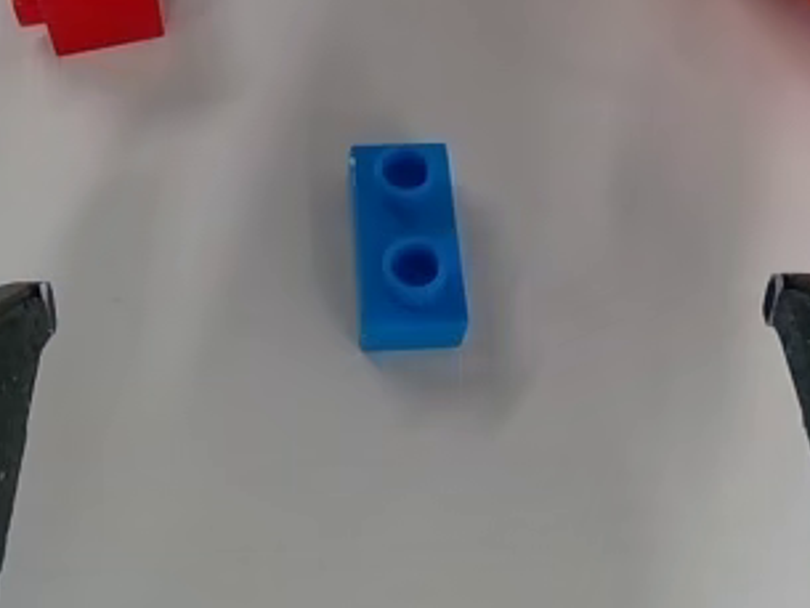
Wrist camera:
lens-to-blue block seen at 410,266 distance (centimetres) = 16.2
estimated width of the blue block seen at 410,266 (centimetres) = 1.6
the blue block seen at 410,266 longest visible dimension (centimetres) = 3.2
